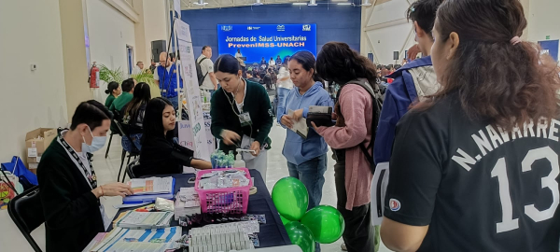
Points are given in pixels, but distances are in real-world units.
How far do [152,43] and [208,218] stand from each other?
9076 mm

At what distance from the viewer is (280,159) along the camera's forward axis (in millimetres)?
5871

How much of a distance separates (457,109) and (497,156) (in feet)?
0.44

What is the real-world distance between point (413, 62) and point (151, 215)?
124cm

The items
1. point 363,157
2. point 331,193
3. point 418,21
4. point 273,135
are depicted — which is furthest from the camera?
point 273,135

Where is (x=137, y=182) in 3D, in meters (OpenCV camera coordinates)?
(-0.77, 0.31, 2.08)

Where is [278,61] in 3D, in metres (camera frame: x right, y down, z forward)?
(-0.07, -3.08, 18.16)

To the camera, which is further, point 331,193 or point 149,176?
point 331,193

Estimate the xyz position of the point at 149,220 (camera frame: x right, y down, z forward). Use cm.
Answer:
(-54, 40, 160)

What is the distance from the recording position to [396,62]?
15.9 m

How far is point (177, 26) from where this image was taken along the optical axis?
259cm

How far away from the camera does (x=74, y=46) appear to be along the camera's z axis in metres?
5.16

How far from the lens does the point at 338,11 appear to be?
18.7 meters

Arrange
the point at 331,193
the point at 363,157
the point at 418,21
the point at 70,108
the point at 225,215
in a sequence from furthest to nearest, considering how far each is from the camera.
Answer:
1. the point at 70,108
2. the point at 331,193
3. the point at 363,157
4. the point at 225,215
5. the point at 418,21

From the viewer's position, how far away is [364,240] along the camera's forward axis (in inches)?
86.3

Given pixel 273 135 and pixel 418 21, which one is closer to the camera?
pixel 418 21

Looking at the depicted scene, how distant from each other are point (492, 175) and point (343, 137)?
4.02ft

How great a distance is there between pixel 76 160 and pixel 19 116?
1.86 metres

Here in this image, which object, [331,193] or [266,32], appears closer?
[331,193]

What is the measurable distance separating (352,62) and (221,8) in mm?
17019

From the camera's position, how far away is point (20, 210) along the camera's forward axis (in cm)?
175

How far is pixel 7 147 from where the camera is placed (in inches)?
119

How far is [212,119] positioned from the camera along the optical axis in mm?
2922
